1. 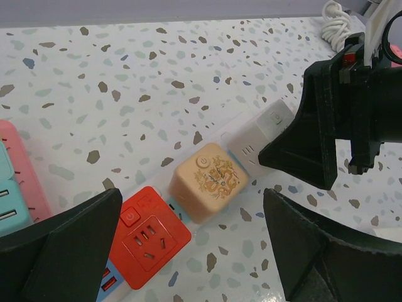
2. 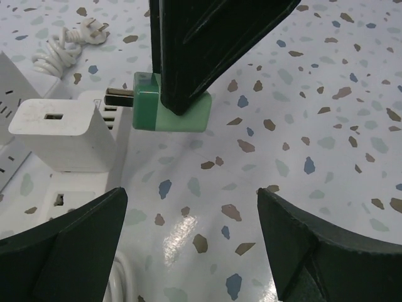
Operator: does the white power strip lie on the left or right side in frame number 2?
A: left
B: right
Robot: A: left
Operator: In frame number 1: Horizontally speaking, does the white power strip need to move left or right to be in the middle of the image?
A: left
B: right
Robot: A: left
